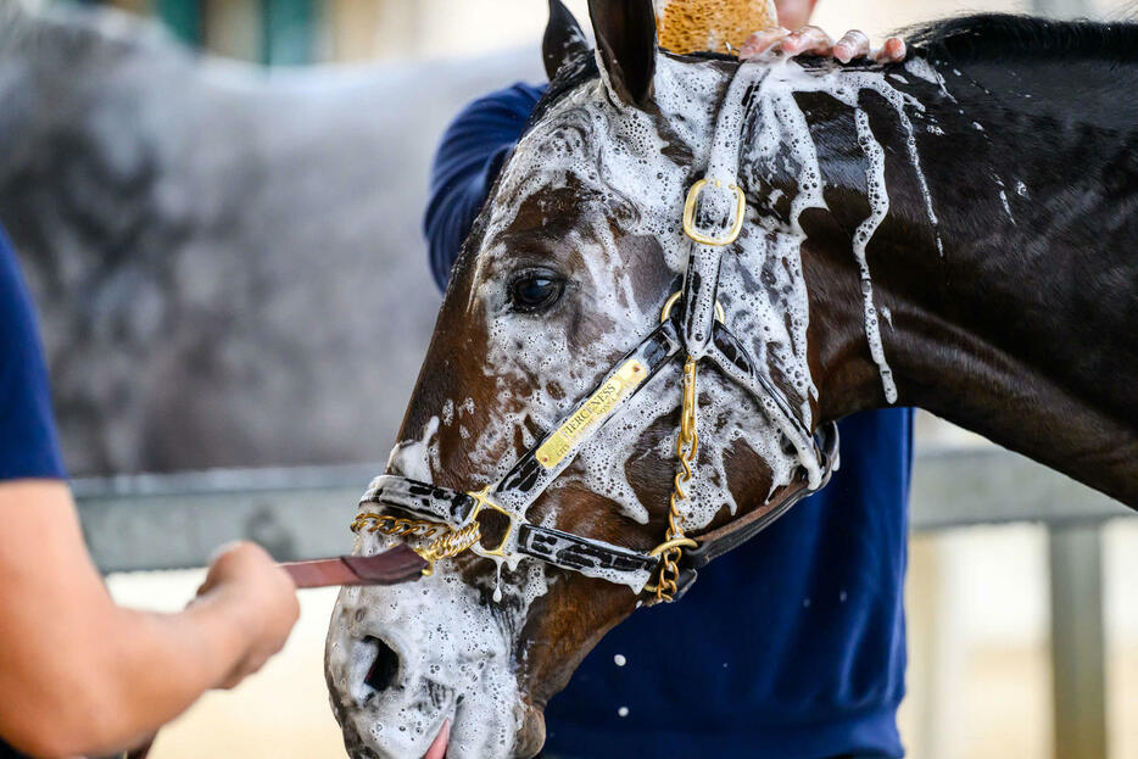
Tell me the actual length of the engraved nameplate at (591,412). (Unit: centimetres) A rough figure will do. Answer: Approx. 11 centimeters.
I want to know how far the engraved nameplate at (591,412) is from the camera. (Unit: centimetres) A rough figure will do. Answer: Approx. 148 centimeters.
